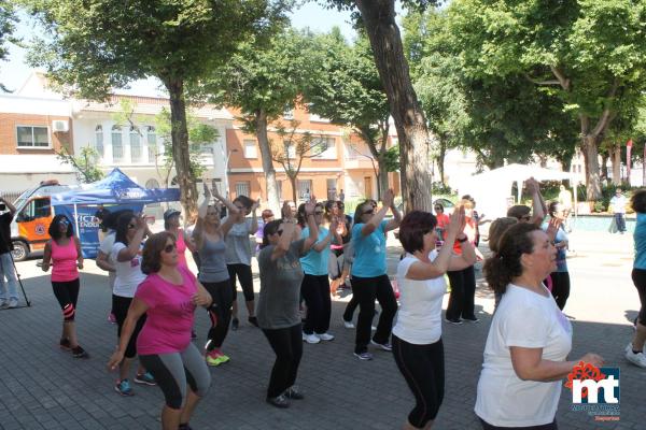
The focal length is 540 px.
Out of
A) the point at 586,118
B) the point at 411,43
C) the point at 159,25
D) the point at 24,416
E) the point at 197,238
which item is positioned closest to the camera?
the point at 24,416

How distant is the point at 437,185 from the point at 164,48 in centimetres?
2966

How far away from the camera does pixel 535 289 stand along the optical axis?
101 inches

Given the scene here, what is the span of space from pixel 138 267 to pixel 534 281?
14.3 feet

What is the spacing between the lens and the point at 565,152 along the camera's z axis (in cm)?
3162

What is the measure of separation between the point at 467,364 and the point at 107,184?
14504 mm

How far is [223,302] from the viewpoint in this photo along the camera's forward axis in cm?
626

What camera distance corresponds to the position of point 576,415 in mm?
4531

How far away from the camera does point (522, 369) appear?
2.34 meters

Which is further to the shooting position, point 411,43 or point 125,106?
point 411,43

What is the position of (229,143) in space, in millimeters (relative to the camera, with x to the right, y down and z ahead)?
(-7514, -5777, 43969)

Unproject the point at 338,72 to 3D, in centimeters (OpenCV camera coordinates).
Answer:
(95, -869, 3319)

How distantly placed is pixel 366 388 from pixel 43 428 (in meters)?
2.94

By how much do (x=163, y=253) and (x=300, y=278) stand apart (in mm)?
1397

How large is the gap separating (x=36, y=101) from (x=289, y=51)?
16.8m

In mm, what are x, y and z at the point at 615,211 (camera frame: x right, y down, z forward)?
(10586, -136, 19734)

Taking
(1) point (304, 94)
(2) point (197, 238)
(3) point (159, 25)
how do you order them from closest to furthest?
(2) point (197, 238) → (3) point (159, 25) → (1) point (304, 94)

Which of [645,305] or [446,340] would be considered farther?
[446,340]

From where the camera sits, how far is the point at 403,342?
12.2ft

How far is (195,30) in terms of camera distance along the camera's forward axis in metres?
13.8

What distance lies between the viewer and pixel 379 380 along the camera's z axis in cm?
559

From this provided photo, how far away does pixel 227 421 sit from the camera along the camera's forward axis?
15.5 ft

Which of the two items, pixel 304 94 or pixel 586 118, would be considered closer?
pixel 586 118
